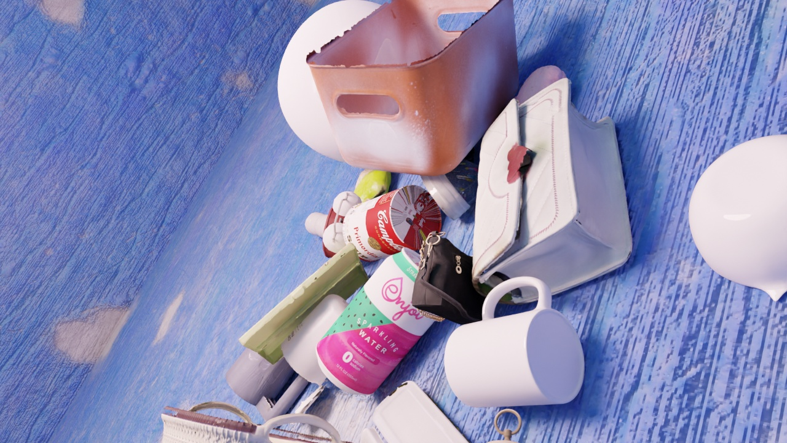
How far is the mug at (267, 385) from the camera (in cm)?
84.3
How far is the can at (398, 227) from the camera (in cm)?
77.6
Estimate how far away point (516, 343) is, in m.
0.448
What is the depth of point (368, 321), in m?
0.610
